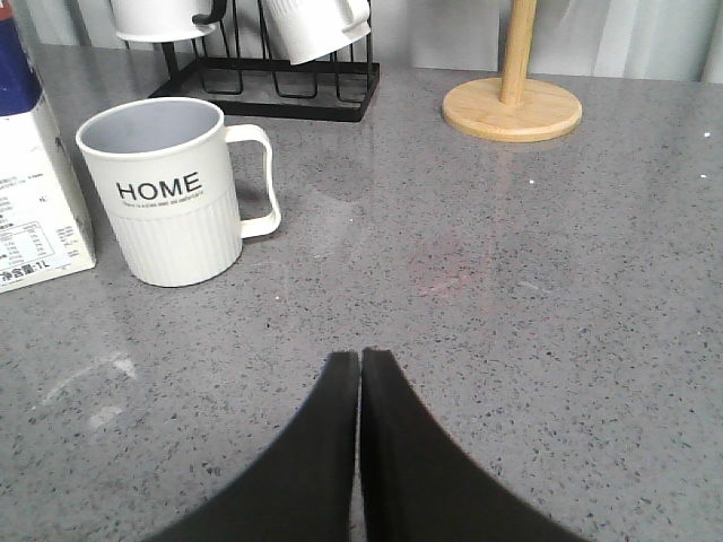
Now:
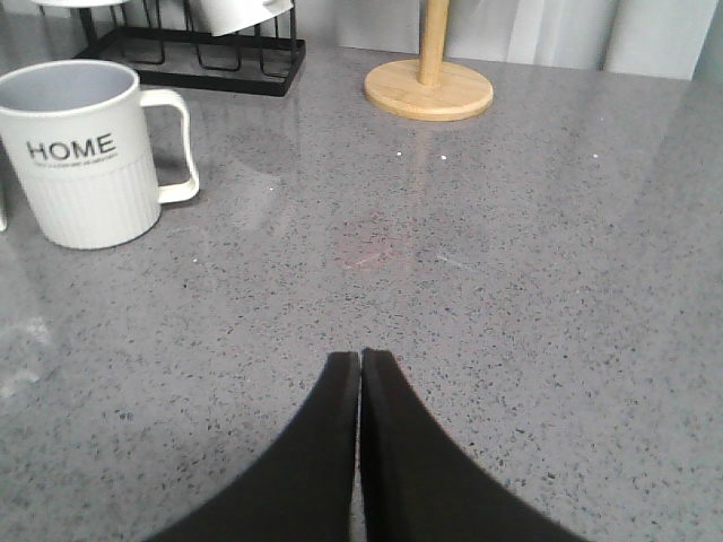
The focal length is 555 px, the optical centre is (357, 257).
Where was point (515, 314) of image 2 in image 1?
[628, 360]
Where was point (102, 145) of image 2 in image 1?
[188, 183]
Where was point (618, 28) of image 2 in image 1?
[719, 35]
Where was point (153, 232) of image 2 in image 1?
[235, 267]
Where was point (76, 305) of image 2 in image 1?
[162, 345]
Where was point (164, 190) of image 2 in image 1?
[245, 224]
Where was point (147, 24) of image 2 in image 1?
[226, 54]
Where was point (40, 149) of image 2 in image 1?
[129, 190]
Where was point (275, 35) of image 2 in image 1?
[350, 59]
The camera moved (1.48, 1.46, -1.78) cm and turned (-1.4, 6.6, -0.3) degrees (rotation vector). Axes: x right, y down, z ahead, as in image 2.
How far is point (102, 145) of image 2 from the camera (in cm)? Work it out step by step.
In image 1: (188, 183)
Lens distortion: small
Without the rotation = (188, 183) rotated by (1.4, -6.6, 0.3) degrees = (115, 165)
Disparity in y = 165 - 145 = 20 px
Pixels from centre = 165 - 257 = -92 px
Depth = (focal length * move down - pixels from centre * move ahead) / disparity = (555 * 1.46 - (-92) * (-1.78)) / 20 = (810.3 - 163.76) / 20 = 646.54 / 20 = 32.3 cm
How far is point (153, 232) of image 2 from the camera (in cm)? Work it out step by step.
In image 1: (235, 267)
Lens distortion: small
Without the rotation = (235, 267) rotated by (1.4, -6.6, 0.3) degrees = (166, 253)
Disparity in y = 253 - 232 = 21 px
Pixels from centre = 253 - 257 = -4 px
Depth = (focal length * move down - pixels from centre * move ahead) / disparity = (555 * 1.46 - (-4) * (-1.78)) / 21 = (810.3 - 7.12) / 21 = 803.18 / 21 = 38.2 cm
